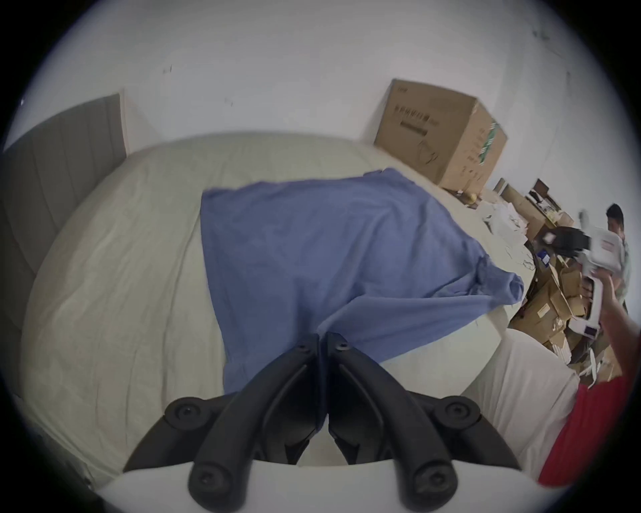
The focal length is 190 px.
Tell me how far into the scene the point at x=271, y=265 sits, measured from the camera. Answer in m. ~0.226 m.
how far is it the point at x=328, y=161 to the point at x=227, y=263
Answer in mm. ~505 mm.
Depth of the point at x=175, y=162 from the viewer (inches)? ~15.3 in.
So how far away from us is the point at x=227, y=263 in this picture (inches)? ~8.5 in.
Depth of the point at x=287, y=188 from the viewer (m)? ~0.356 m.
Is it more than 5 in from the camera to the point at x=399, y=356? Yes.
